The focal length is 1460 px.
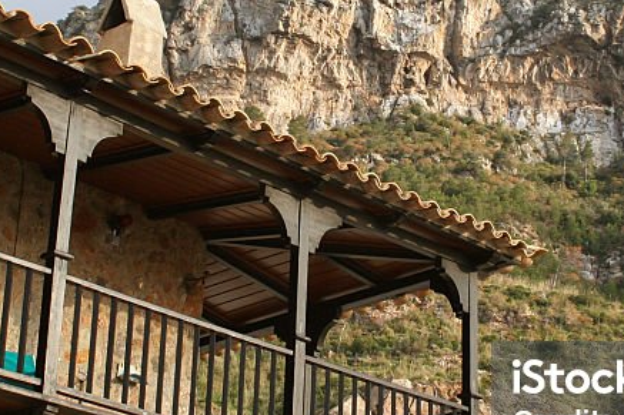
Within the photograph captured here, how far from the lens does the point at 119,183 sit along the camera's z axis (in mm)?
11931

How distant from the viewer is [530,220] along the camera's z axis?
165 feet

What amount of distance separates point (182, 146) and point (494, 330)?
98.3 feet

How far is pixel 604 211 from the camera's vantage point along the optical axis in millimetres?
51358

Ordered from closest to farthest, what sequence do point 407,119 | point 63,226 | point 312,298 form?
point 63,226 → point 312,298 → point 407,119

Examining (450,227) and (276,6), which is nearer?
(450,227)

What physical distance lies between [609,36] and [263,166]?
53356 millimetres

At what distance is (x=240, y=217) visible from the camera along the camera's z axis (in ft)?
41.1

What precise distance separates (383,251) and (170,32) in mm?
49320

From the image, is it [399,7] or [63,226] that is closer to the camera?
[63,226]

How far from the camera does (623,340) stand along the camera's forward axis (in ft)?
132

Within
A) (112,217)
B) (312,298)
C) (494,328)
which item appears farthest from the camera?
(494,328)

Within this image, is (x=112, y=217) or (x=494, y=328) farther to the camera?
(x=494, y=328)

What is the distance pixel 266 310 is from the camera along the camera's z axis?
14.9 meters

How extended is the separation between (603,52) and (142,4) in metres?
51.1

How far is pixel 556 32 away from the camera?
63.1 meters

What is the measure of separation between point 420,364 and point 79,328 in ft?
82.1

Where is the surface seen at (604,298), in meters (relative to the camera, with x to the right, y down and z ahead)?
(9.01, 2.81, 44.81)

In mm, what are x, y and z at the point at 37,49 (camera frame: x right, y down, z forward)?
(-1787, -1033, 9615)

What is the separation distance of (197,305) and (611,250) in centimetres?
3760

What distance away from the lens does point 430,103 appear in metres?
60.9

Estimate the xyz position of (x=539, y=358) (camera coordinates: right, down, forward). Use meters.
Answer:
(5.93, 3.95, 38.02)

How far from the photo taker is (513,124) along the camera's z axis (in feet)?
199
